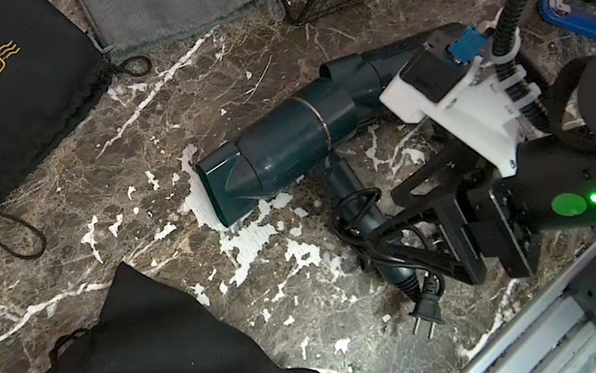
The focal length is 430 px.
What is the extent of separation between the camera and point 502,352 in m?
0.512

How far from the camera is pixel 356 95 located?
464mm

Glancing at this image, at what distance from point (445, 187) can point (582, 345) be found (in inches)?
12.82

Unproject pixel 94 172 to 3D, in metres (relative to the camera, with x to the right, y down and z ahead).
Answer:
(-0.199, -0.013, 0.393)

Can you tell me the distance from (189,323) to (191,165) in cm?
15.6

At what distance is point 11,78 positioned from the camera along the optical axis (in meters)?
0.375

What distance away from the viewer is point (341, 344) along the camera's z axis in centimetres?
44.6

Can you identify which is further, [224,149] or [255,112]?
[255,112]

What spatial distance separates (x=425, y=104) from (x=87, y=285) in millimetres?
306

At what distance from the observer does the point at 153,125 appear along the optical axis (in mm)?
428

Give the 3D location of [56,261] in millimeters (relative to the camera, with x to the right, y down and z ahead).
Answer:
(-222, 66, 358)

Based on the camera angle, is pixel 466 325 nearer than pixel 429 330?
No

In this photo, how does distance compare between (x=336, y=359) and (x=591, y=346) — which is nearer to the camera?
(x=336, y=359)

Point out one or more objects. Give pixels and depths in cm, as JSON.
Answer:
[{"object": "blue stapler", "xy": [592, 11], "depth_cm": 67.4}]

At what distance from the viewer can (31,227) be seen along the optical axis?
1.154 ft

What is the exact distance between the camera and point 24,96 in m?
0.375

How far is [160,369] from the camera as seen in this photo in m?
0.312

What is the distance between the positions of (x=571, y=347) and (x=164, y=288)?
0.425 m
